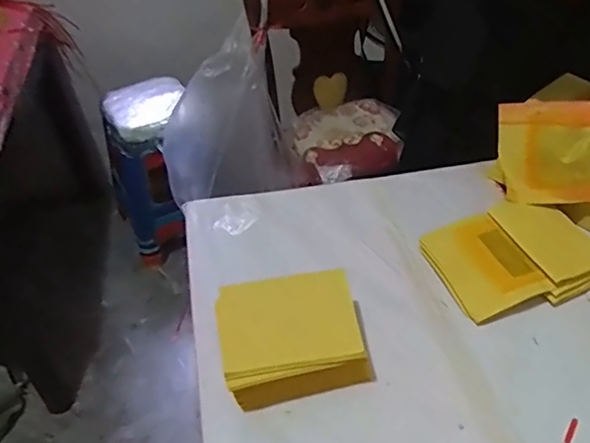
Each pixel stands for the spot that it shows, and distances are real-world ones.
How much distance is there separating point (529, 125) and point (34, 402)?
5.139 ft

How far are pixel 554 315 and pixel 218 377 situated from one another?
447 millimetres

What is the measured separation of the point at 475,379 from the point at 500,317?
0.104 meters

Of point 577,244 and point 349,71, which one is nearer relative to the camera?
point 577,244

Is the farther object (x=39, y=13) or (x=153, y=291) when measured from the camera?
(x=153, y=291)

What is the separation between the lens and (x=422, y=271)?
2.405ft

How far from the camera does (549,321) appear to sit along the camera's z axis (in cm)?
66.4

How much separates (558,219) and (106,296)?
1636mm

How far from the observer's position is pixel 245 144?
1.464 meters

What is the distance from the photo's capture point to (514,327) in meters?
0.663

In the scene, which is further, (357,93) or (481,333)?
(357,93)

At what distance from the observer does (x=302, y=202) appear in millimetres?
844

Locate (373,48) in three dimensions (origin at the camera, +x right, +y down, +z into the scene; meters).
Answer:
(0.240, -0.529, 1.566)

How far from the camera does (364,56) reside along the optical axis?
1.572 metres

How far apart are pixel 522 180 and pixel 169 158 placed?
1072mm

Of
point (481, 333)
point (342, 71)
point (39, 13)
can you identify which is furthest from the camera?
point (39, 13)

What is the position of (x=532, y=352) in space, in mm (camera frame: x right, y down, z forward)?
(300, 166, 632)

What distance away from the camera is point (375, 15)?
1511 mm

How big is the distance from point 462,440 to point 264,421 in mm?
225

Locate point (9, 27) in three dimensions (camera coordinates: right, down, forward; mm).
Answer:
(-813, -556, 1553)

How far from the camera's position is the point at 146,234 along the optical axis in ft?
6.296

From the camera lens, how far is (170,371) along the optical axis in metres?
1.667

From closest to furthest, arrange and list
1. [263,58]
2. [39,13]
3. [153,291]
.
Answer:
[263,58]
[39,13]
[153,291]
